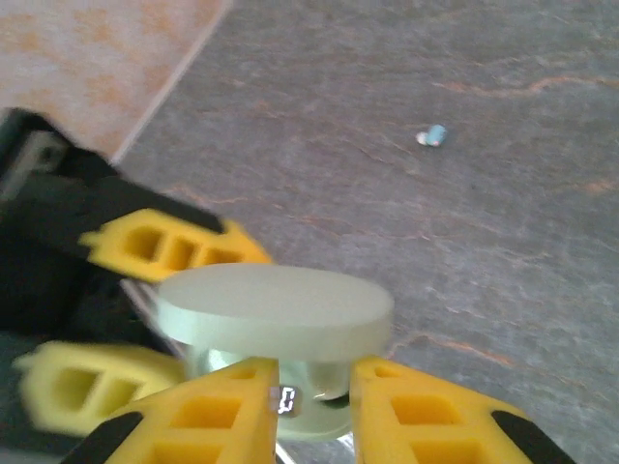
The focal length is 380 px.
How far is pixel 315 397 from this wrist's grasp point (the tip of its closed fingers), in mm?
16

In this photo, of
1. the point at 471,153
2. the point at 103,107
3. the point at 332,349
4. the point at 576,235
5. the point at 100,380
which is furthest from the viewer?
the point at 103,107

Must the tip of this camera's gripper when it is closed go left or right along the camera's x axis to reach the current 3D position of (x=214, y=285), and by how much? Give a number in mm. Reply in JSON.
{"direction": "left", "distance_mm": 26}

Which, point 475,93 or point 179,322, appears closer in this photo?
point 179,322

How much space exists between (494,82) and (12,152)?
1.315 ft

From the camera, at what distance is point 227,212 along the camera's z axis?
1.544 feet

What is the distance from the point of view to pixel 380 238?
0.383 metres

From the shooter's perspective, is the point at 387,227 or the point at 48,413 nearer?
the point at 48,413

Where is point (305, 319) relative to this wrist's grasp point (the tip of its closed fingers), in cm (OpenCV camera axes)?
(-0.2, -1.6, -1.1)

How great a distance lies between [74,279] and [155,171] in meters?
0.447

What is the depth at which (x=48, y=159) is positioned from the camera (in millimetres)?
123

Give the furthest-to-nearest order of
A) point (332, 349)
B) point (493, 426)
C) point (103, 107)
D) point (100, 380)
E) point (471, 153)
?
point (103, 107)
point (471, 153)
point (100, 380)
point (332, 349)
point (493, 426)

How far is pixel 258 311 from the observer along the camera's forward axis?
0.083m

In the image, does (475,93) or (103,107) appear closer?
(475,93)

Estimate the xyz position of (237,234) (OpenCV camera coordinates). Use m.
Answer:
(-0.025, 0.002, 0.124)

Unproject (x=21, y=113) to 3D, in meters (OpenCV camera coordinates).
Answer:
(-0.091, -0.036, 0.117)

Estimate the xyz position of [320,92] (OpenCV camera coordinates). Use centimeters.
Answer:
(0.9, -16.8, 46.3)

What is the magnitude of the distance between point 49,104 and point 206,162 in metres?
0.270

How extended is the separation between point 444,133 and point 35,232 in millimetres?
358

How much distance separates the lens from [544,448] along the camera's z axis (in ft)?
0.178

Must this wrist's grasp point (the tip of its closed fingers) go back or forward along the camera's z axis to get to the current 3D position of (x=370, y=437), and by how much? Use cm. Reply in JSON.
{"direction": "back", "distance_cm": 2.9}

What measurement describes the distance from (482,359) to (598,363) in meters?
0.082

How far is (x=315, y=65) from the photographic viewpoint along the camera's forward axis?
18.79 inches

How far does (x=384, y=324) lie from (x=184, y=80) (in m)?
0.587

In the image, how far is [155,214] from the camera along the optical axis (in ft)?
0.376

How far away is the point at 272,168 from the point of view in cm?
46.1

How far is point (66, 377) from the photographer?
9.9 centimetres
